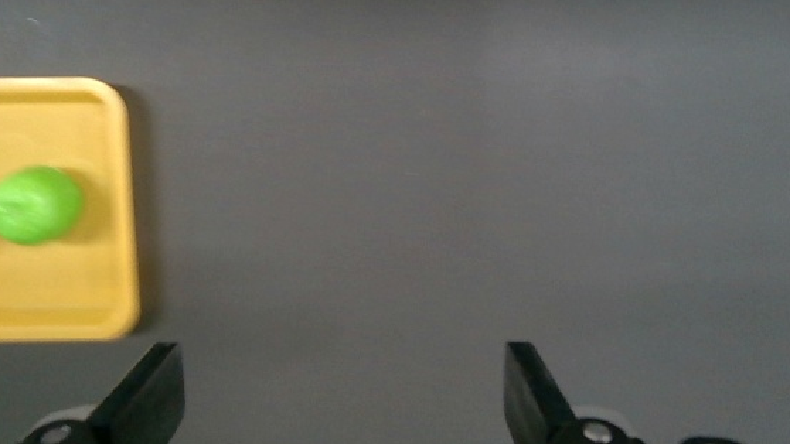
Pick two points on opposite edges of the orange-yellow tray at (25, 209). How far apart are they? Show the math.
Actual size ≈ 26.8 cm
Opposite edges: (25, 78), (25, 340)
Size in pixels = 340 - 78 = 262 px
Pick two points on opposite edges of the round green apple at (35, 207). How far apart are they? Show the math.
Actual size ≈ 7.1 cm
Opposite edges: (23, 170), (46, 241)
Size in pixels = sqrt((46 - 23)^2 + (241 - 170)^2) = 75 px
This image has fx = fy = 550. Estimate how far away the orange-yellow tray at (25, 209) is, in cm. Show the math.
Distance = focal length * actual size / size in pixels = 550 * 26.8 / 262 = 56.3 cm
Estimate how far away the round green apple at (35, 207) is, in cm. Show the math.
Distance = focal length * actual size / size in pixels = 550 * 7.1 / 75 = 52.1 cm
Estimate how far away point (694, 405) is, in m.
0.610
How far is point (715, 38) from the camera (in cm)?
56.1
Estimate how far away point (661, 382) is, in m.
0.606
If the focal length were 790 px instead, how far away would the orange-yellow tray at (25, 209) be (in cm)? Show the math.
Distance = focal length * actual size / size in pixels = 790 * 26.8 / 262 = 80.8 cm
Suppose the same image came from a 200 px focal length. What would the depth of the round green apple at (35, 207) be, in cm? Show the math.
Distance = focal length * actual size / size in pixels = 200 * 7.1 / 75 = 18.9 cm
